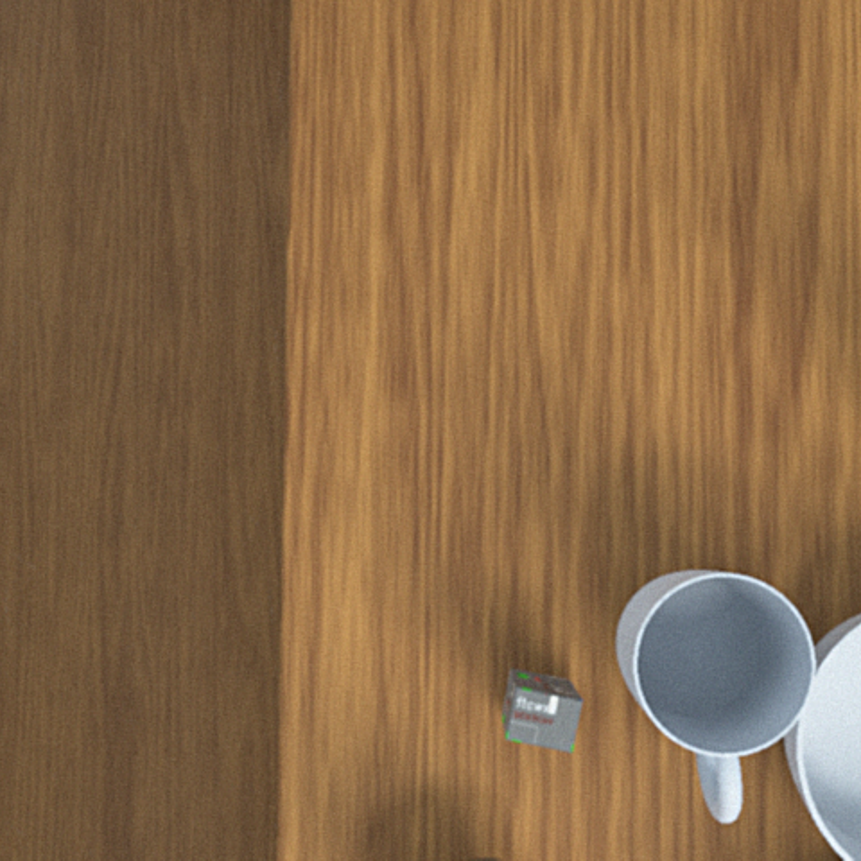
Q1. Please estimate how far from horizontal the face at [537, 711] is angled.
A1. About 0°.

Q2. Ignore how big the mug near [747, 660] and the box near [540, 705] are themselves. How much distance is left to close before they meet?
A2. About 2 cm.

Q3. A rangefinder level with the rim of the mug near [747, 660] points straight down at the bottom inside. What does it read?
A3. About 9 cm.

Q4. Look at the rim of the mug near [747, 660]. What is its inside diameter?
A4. About 7 cm.

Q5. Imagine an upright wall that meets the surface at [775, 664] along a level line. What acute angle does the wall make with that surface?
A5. About 2°.

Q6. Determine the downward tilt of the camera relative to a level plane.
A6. About 86°.

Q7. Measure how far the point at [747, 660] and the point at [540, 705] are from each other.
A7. About 13 cm.

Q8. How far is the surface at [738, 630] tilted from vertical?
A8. About 90°.

